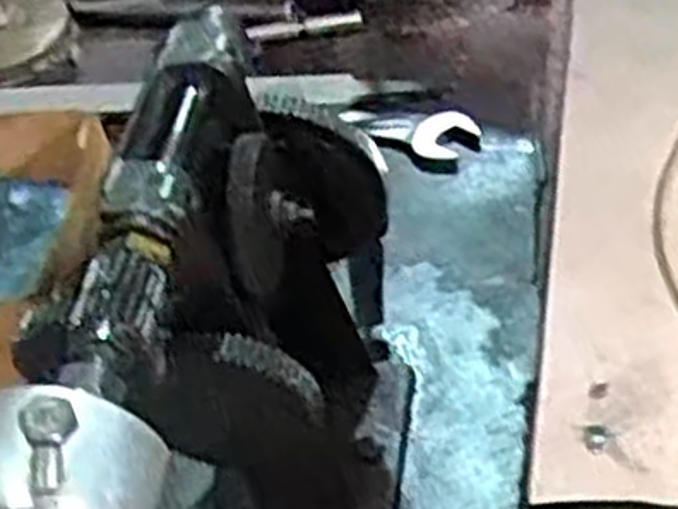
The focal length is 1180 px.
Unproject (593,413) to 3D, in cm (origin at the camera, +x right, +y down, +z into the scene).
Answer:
(25.7, 16.1, 117.7)

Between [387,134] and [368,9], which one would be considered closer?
[387,134]

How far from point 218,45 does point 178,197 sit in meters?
0.068

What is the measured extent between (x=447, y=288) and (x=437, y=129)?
105 millimetres

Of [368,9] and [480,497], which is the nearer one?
[480,497]

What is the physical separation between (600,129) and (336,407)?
1350mm

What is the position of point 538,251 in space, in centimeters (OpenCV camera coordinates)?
(9.2, -0.2, 53.6)

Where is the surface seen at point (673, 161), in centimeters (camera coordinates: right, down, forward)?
(40.6, -11.2, 140.4)

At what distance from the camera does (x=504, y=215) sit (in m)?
0.550

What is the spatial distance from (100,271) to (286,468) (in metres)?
0.161

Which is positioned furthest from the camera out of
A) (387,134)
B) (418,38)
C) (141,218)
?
(418,38)

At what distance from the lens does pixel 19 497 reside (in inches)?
9.74

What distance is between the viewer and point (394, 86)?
2.009 ft

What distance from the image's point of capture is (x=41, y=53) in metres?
0.665

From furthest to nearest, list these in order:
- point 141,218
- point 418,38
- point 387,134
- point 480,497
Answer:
point 418,38 → point 387,134 → point 480,497 → point 141,218

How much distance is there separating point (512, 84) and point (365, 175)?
8.58 inches

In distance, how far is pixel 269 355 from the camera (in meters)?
0.343

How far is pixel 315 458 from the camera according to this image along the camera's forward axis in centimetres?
44.7

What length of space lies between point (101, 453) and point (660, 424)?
97.9 cm

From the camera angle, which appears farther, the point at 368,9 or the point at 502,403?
the point at 368,9

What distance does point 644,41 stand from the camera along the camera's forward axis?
5.648 feet

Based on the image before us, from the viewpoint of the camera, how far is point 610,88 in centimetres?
173.4

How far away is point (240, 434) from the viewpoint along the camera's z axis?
447 mm
